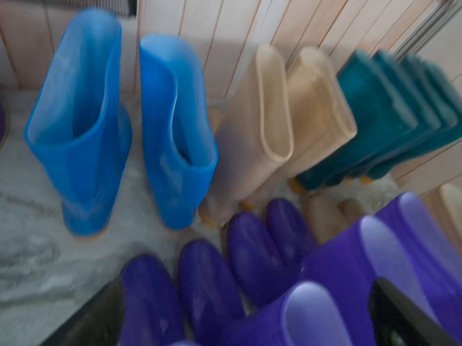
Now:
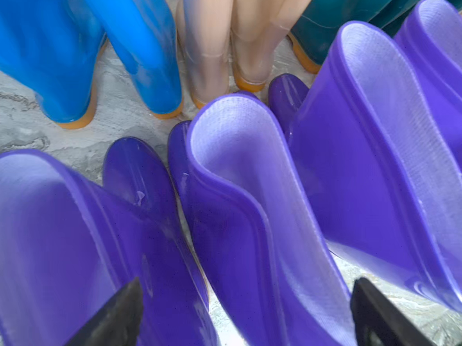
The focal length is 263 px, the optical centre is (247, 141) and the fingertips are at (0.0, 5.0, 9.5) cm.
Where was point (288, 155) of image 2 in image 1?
[343, 327]
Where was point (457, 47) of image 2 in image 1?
[427, 231]
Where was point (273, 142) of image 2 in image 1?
[336, 323]
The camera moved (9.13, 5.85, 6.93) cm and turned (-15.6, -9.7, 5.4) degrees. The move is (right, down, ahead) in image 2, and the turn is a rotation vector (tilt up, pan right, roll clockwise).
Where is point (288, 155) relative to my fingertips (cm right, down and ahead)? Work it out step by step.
Same point in image 1: (343, 327)
Lens distortion: small
Without the rotation = (343, 327) rotated by (15.6, 9.7, -5.4) degrees = (393, 234)
Shift in x = 393 - 288 = 105 px
Pixels from centre = 393 - 247 = 146 px
Depth = (focal length · move right - pixels from centre · move ahead) / shift = (263 · 9.13 - 146 · 6.93) / 105 = (2401.19 - 1011.78) / 105 = 1389.41 / 105 = 13.2 cm
Right of the camera = (x - centre x) · depth / focal length = (288 - 247) · 13.2 / 263 = 2.1 cm
Down from the camera = (y - centre y) · depth / focal length = (155 - 141) · 13.2 / 263 = 0.7 cm
Offset = (right, down, depth) - fingertips = (2.1, 0.7, 13.2) - (0.0, 5.0, 9.5) = (2.1, -4.3, 3.7) cm
If I closed now, would that point be between the fingertips? no
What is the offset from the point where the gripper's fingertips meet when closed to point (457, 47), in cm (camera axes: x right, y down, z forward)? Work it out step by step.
Same point in image 1: (427, 231)
Lens distortion: small, but non-square pixels can throw off triangulation
Estimated depth ≈ 18.7 cm
Right of the camera ≈ 15.1 cm
Down from the camera ≈ -6.3 cm
Offset = (right, down, depth) - fingertips = (15.1, -6.3, 18.7) - (0.0, 5.0, 9.5) = (15.1, -11.3, 9.2) cm
If I closed now, would that point be between the fingertips? no
